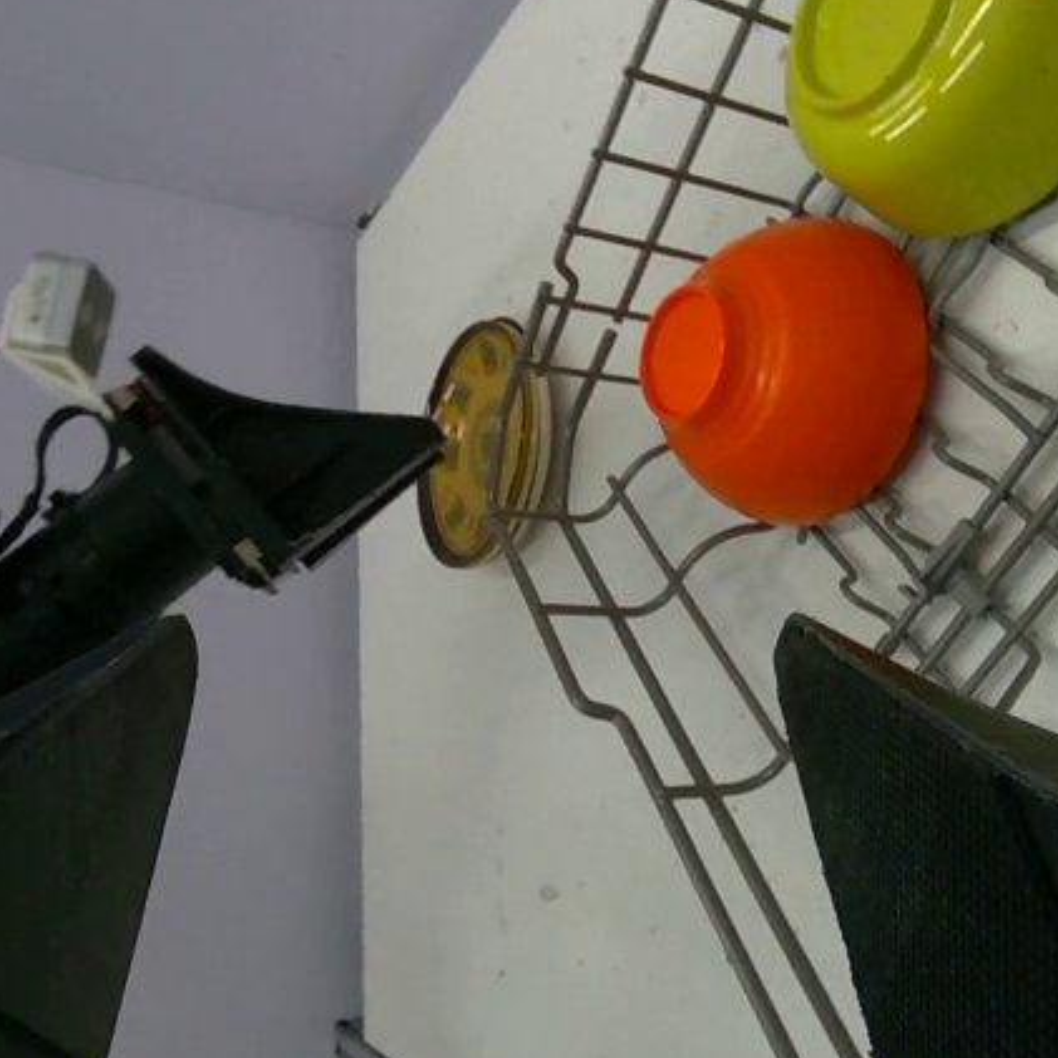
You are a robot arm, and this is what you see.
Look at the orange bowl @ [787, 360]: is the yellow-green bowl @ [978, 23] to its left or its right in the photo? Right.
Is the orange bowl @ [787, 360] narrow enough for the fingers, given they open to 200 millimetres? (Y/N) Y.
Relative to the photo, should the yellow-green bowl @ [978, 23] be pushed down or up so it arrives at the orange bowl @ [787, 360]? Down.
